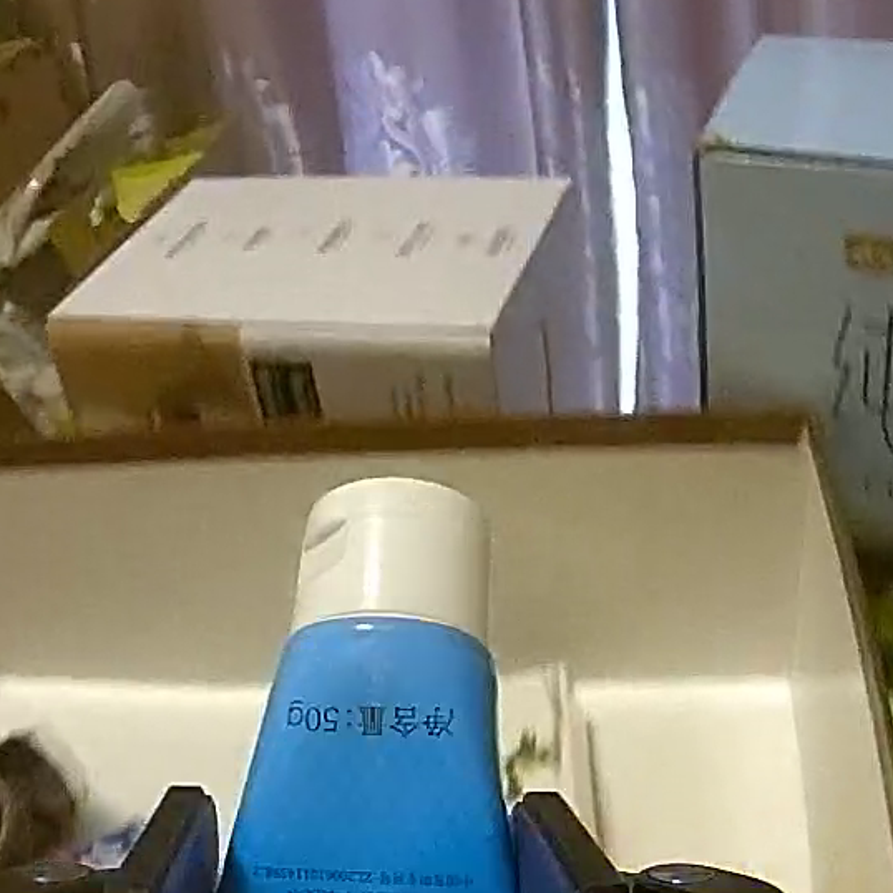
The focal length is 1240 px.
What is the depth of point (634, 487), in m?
0.397
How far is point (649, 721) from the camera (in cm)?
43.5
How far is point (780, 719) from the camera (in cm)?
42.5
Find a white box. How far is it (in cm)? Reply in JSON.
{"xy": [352, 299], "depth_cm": 44.4}
